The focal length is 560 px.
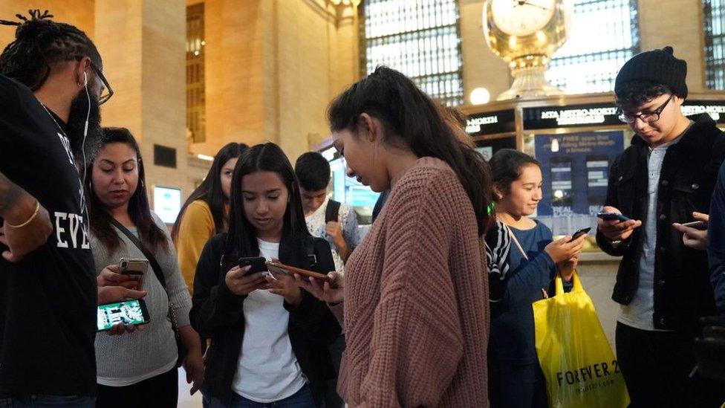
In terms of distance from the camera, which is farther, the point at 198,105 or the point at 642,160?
the point at 198,105

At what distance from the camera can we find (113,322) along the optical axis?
6.37 ft

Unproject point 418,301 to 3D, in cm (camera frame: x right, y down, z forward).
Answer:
(11, 19, 112)

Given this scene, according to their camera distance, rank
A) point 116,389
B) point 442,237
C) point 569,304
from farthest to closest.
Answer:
1. point 569,304
2. point 116,389
3. point 442,237

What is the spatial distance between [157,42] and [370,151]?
15.8m

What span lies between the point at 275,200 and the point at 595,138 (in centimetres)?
326

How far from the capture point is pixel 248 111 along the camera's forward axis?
19875 millimetres

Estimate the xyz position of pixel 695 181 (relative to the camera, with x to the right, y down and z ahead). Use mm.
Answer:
(1333, -89, 2246)

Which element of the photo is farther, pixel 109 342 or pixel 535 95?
pixel 535 95

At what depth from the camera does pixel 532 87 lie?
19.6 feet

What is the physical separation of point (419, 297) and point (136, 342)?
4.71 feet

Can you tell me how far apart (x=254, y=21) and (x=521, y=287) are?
19.8 m

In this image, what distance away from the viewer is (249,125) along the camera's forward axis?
64.7 ft

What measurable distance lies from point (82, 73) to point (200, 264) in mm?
859

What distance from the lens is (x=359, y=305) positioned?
1229 millimetres

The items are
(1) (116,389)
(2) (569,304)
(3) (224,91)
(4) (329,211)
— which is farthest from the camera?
(3) (224,91)

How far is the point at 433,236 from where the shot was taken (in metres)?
1.15

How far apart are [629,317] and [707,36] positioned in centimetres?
2291

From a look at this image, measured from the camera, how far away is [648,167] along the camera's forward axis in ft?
8.07

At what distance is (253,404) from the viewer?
2.03m

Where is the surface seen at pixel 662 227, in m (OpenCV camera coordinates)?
(1.23, 0.10, 2.31)

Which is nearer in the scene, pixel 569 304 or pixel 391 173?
pixel 391 173

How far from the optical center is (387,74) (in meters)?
1.38
